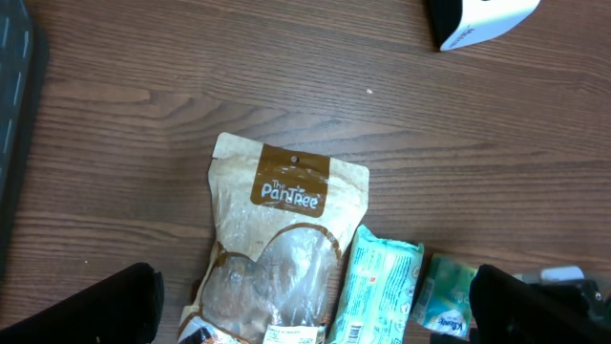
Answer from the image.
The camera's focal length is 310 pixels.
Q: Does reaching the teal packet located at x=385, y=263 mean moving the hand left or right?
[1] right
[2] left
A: [1]
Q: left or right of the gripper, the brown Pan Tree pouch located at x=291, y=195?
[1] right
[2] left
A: [2]
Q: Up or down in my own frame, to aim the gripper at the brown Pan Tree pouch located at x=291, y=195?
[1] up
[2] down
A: [2]
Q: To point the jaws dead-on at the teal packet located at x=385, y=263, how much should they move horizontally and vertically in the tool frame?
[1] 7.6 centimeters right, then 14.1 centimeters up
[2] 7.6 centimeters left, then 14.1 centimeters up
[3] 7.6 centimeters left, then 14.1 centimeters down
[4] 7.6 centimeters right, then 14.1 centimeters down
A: [4]
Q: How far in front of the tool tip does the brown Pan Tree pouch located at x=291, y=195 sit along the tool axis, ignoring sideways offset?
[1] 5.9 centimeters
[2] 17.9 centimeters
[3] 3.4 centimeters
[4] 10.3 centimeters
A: [2]
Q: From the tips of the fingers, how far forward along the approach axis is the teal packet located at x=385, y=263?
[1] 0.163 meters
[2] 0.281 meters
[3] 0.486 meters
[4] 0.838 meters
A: [1]
